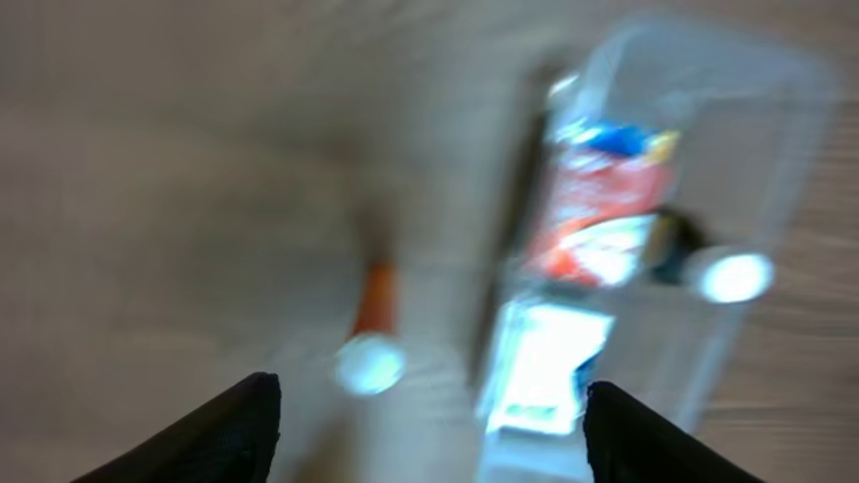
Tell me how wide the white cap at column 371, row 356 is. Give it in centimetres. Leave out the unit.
3.4

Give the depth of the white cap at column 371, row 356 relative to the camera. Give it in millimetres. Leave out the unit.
223

